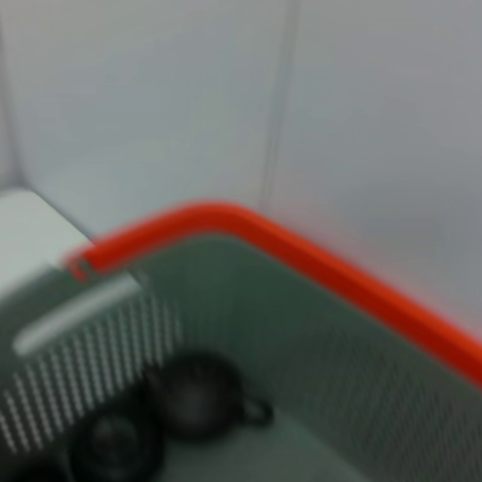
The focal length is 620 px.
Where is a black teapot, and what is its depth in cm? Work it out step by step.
Position in the image: (201, 399)
Edge pixels: (198, 351), (218, 435)
Span in the image = √((218 − 198)² + (435 − 351)²) = 86 px
True span ≈ 7.2 cm
Depth = focal length × true span / span in the image = 620 × 7.2 / 86 = 51.9 cm
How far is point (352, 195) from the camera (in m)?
0.396
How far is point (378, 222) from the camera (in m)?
0.389
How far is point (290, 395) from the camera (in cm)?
52.2
